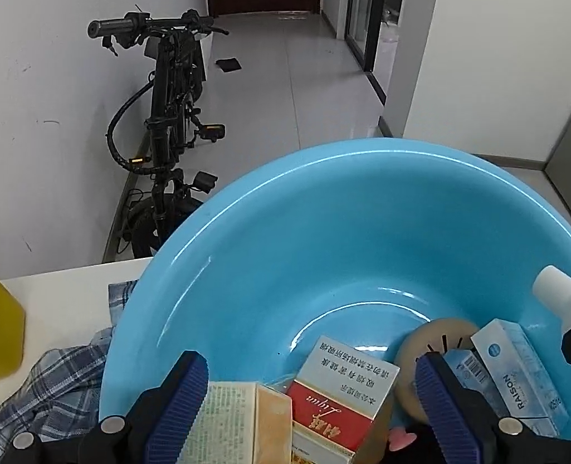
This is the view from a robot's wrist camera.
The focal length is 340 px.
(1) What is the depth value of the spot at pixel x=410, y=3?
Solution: 114.2 centimetres
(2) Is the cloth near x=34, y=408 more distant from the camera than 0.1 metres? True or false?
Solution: true
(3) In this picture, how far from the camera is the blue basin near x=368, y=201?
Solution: 19.2 centimetres
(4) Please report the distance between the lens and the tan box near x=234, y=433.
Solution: 13.2 centimetres
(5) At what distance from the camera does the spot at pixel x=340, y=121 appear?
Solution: 177.8 centimetres
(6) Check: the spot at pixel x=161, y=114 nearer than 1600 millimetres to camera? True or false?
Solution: true
